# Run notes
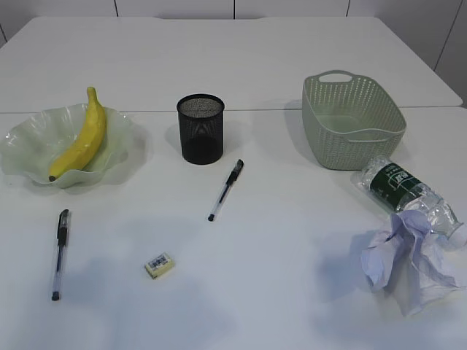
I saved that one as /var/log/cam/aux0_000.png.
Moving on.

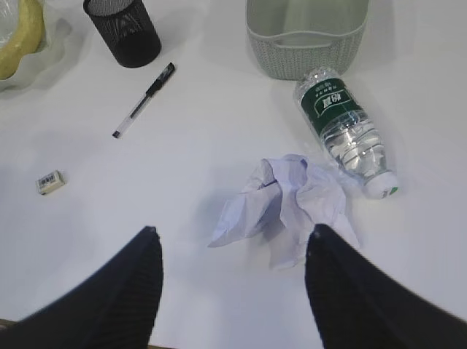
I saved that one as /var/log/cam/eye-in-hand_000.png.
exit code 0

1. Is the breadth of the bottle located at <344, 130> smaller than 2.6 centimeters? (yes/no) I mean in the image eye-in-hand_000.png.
No.
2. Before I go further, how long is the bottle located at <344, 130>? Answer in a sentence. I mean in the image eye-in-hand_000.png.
The true length of the bottle located at <344, 130>, not its pixel size, is 17.1 centimeters.
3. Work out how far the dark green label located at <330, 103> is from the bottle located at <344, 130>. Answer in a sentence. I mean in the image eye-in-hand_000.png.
As the crow flies, the dark green label located at <330, 103> to the bottle located at <344, 130> is 3.6 centimeters.
